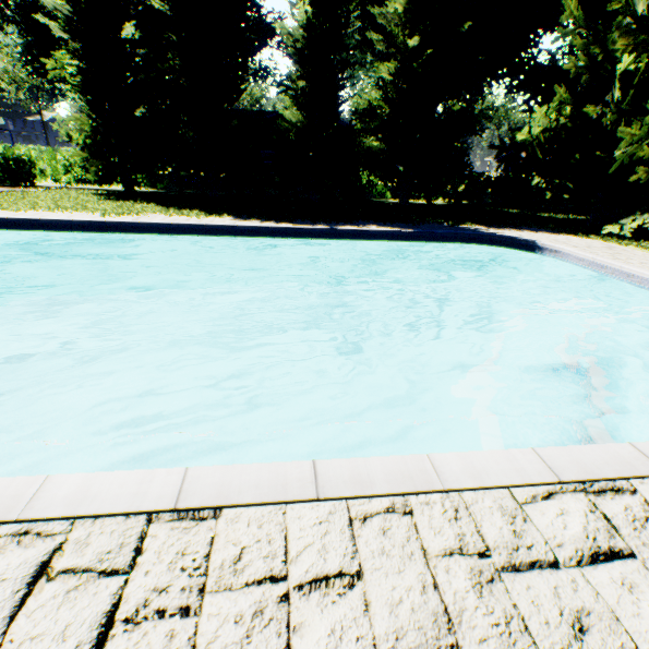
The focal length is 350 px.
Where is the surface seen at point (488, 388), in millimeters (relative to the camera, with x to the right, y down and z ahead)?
(3086, 1198, 6595)

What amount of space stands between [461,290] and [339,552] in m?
12.1

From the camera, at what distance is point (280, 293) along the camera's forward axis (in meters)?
12.2

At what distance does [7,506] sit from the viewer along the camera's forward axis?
203 cm

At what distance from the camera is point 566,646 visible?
5.27 feet

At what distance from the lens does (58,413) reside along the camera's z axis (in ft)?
21.8

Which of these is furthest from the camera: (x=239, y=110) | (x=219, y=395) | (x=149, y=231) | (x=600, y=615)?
(x=239, y=110)

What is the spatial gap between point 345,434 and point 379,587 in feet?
14.3

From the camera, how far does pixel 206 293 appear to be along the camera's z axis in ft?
38.9

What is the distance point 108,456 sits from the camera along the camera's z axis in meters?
5.69

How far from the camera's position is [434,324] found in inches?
398

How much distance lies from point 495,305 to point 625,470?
380 inches

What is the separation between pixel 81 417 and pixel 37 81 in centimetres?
9997

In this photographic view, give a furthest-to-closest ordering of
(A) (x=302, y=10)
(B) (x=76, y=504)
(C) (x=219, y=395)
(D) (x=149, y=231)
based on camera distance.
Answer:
(A) (x=302, y=10), (D) (x=149, y=231), (C) (x=219, y=395), (B) (x=76, y=504)

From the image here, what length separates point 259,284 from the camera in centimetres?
1193

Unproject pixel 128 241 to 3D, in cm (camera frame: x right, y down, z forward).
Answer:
(-612, -261, 1085)

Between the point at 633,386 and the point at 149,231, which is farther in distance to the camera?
the point at 149,231

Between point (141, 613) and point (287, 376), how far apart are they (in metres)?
6.07

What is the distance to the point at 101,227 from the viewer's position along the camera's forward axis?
10.6 metres

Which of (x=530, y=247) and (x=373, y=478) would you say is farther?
(x=530, y=247)

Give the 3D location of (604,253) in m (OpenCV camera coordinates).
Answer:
(8.12, -2.07, 10.01)

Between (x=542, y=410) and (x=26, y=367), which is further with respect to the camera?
(x=26, y=367)

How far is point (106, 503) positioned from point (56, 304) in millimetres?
12093
